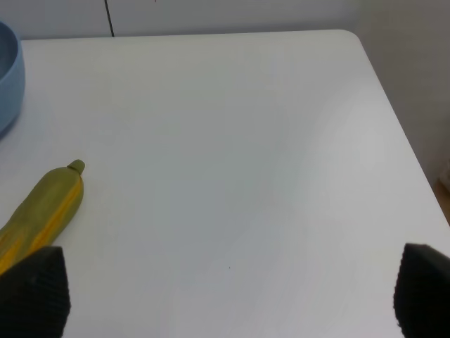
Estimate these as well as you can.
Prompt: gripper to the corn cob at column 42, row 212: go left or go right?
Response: Left

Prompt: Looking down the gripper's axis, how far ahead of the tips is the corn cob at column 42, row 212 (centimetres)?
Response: 26.3 centimetres

